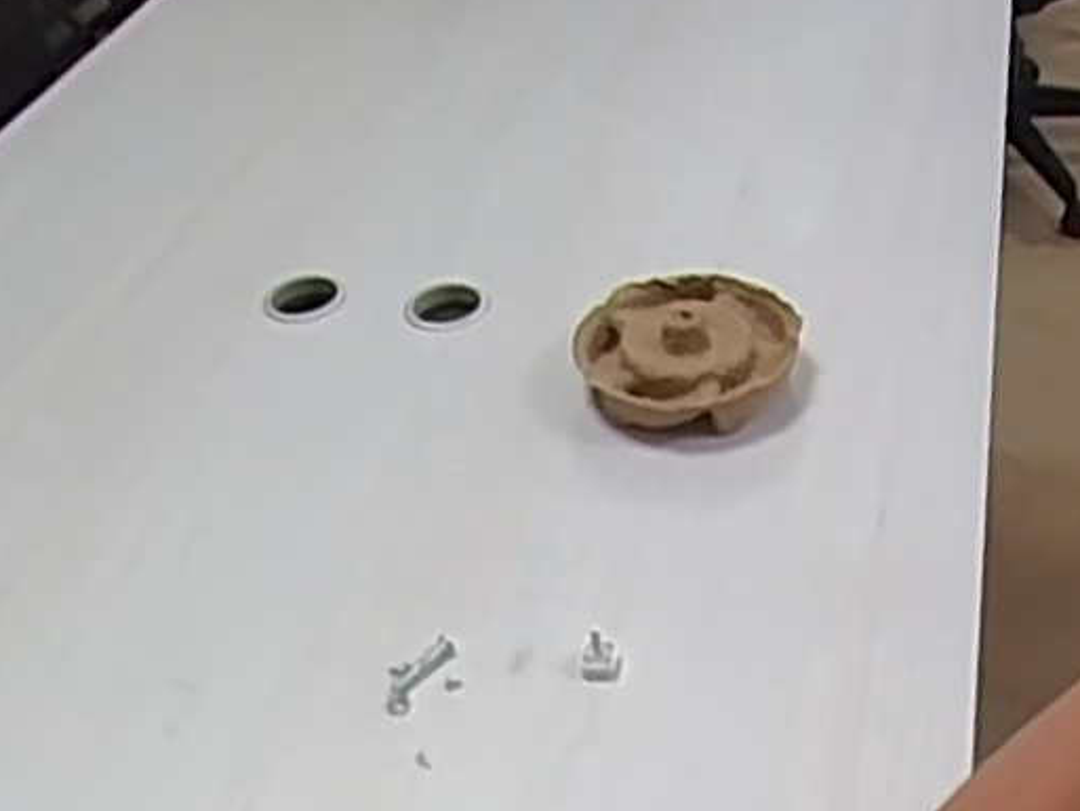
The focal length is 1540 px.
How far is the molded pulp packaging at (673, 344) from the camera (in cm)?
114.4
